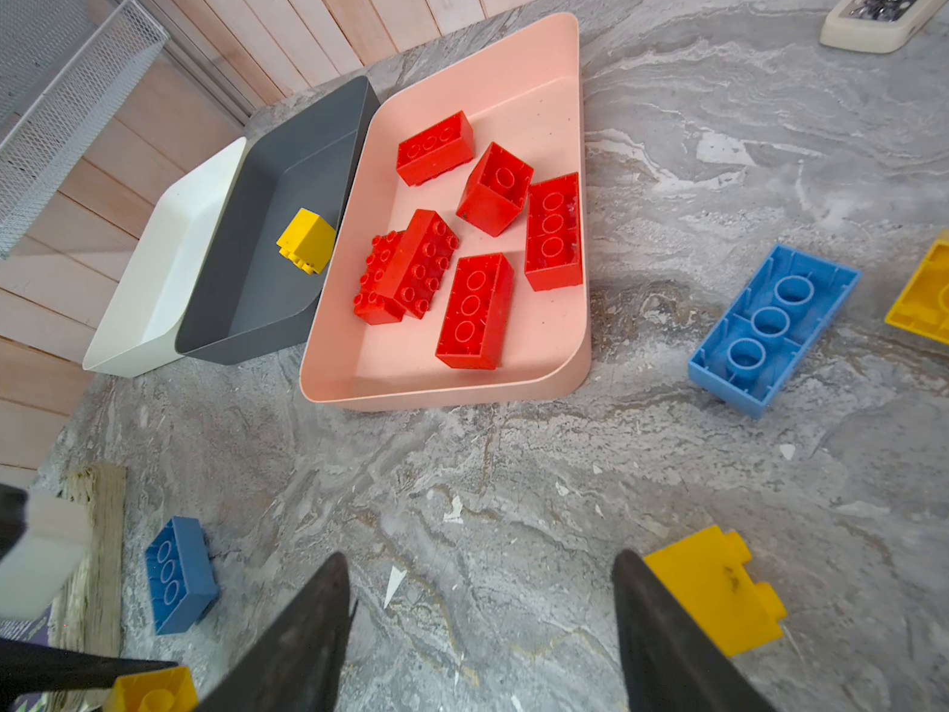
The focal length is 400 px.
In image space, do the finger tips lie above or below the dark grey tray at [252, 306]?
Below.
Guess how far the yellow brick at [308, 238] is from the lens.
About 13.8 inches.
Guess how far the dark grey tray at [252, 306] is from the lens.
About 15.8 inches.
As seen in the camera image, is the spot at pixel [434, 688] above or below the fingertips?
Below.
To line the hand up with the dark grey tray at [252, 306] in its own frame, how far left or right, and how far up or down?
Left: 8.7 inches, then down: 2.5 inches.
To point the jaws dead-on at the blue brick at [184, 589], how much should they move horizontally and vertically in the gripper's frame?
Left: 7.5 inches, then down: 6.5 inches.
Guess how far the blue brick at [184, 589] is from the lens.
About 10.4 inches.
